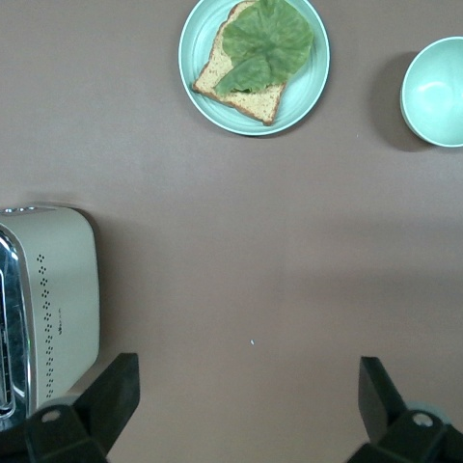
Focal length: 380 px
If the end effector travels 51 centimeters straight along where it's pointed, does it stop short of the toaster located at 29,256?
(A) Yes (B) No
B

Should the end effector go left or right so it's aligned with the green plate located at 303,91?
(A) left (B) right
B

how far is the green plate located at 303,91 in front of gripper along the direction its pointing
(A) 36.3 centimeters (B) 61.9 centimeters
A

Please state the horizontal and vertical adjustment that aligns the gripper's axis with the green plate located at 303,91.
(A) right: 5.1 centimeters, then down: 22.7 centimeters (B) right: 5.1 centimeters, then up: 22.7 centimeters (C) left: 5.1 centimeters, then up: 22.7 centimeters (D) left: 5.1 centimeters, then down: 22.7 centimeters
B

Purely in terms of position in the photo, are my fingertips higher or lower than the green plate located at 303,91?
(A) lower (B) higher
A

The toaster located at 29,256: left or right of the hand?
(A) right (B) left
B

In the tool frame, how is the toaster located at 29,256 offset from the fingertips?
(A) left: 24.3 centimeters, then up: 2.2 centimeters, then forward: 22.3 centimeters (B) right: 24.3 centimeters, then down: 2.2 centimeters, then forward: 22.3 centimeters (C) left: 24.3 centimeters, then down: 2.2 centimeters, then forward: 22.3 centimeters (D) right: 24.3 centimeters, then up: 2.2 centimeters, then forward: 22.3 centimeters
A

